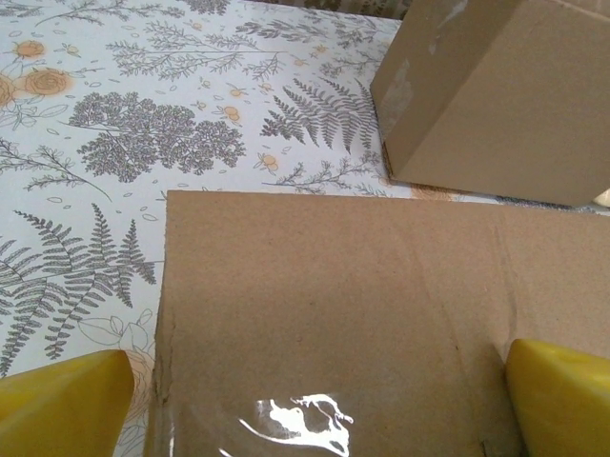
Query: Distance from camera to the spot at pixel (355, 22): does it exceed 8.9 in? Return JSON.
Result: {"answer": true}
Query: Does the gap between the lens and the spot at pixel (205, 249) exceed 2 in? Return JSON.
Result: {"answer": true}
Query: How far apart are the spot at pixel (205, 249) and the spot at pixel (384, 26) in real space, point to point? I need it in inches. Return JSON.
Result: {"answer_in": 19.2}
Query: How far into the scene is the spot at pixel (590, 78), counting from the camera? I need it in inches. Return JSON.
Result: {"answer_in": 9.8}
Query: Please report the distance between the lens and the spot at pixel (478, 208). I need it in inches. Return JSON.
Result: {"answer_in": 5.0}
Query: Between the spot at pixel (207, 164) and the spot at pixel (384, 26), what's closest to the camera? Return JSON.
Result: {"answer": "spot at pixel (207, 164)"}
